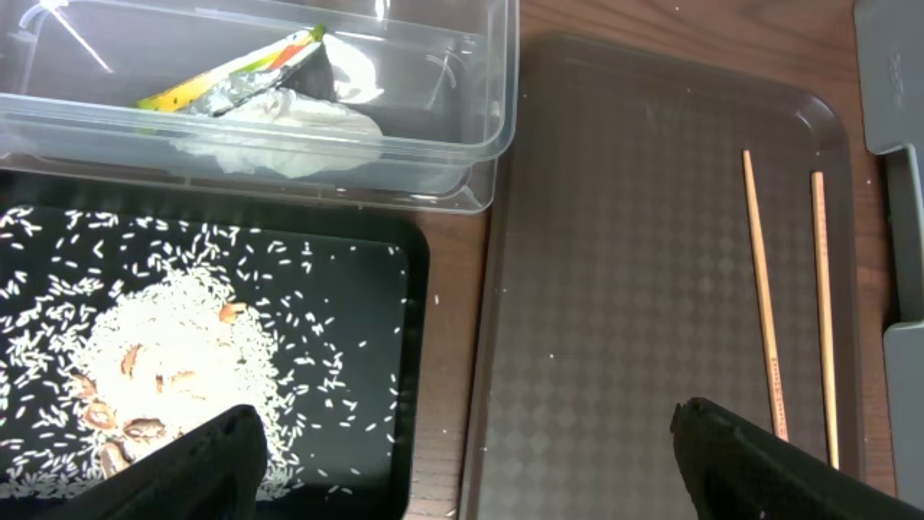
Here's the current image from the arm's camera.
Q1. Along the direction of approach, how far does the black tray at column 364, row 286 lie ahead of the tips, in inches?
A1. Looks like 8.0 inches.

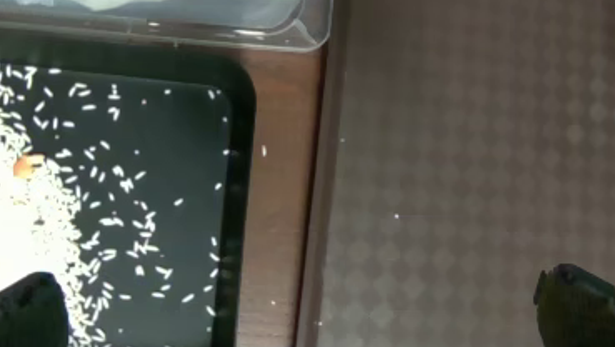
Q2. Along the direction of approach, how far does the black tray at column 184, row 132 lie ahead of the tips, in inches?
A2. Looks like 8.0 inches.

